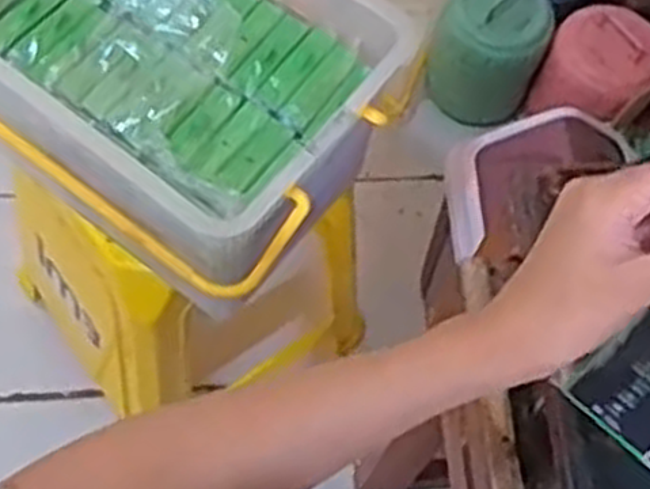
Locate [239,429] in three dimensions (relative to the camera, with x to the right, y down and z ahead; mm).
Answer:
(-34, 73, 409)

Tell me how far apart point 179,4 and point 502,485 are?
480 mm

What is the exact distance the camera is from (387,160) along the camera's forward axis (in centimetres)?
148.7

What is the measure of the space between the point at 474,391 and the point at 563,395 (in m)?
0.159

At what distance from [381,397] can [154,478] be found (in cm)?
9.7

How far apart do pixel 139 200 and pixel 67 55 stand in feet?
0.485

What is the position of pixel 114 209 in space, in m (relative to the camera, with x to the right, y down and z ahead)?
(-0.167, -0.028, 0.812)

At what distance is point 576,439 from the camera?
1.881 feet

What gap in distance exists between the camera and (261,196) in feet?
2.479

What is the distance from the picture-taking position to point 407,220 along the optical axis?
4.868 ft

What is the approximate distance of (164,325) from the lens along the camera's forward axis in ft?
3.180

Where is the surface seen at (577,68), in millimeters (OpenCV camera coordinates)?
(338, -236, 1393)

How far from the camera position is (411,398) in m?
0.428

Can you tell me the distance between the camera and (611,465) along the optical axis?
0.576 m

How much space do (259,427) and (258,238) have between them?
386mm

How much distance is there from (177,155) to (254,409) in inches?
16.87

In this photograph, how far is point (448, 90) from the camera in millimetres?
1423

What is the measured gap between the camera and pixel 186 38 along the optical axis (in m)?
0.844
